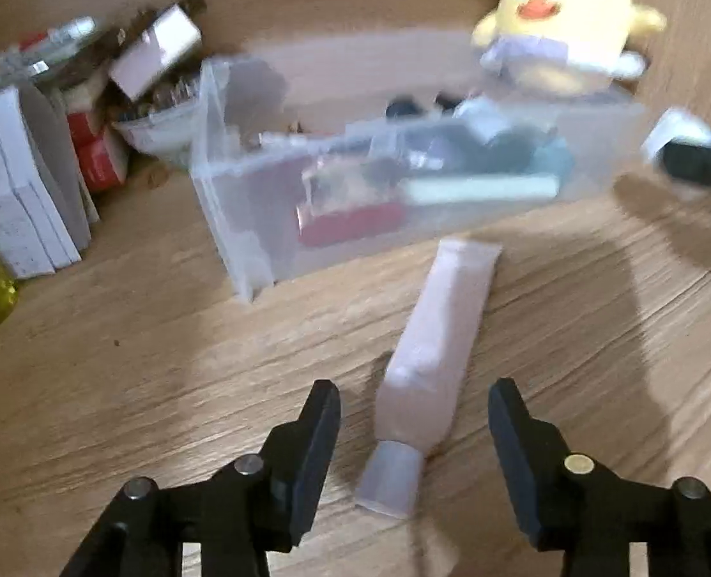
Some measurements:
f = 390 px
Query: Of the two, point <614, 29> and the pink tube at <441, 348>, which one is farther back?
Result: point <614, 29>
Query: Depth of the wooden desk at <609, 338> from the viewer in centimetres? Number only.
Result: 16.2
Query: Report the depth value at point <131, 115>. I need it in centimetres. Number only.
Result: 24.3
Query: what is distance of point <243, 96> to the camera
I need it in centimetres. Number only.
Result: 25.8
